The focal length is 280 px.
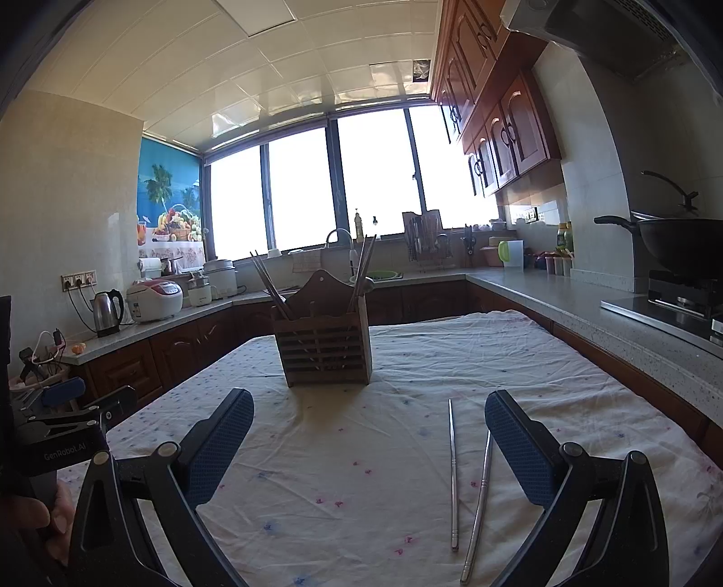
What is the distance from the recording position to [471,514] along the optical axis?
0.525 feet

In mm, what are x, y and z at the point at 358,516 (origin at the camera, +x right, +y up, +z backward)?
(-7, -166, -178)

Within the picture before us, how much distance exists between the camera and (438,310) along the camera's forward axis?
1.50 metres

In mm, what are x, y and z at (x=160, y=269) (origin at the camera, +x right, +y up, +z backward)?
(-1505, 295, -1600)

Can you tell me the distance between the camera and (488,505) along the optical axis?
0.538 feet

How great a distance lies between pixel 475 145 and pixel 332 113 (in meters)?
1.29

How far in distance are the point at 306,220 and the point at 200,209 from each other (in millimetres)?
1120

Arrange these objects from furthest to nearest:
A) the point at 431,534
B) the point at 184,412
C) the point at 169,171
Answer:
the point at 169,171, the point at 184,412, the point at 431,534

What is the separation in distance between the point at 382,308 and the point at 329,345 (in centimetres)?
112.5

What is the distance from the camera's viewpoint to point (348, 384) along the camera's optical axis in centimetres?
43.9

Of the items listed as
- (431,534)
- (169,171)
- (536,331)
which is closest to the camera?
(431,534)

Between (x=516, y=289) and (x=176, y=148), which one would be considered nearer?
(x=516, y=289)

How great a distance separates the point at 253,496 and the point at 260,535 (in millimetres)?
52

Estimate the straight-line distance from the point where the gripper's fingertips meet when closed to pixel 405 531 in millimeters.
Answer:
134

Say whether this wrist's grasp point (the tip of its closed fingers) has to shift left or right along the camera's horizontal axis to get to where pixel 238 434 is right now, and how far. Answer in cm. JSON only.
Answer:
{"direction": "left", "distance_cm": 5.0}

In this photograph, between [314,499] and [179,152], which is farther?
[179,152]

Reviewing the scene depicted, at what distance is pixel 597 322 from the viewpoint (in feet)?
1.19

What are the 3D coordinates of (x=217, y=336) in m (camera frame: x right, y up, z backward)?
(-0.896, -0.160, -1.482)

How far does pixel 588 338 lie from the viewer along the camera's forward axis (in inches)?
14.72

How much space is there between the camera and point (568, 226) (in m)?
1.02

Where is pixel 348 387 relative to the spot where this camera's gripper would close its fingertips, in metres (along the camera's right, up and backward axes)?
(-0.031, -0.086, -0.298)

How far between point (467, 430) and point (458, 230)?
173.4 cm

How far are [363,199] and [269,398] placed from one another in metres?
2.05

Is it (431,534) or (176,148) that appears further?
(176,148)

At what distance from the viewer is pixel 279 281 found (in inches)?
85.21

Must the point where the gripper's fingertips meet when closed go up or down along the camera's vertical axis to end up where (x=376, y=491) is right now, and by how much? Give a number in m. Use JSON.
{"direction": "down", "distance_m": 0.123}

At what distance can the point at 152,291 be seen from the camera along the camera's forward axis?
1.10 meters
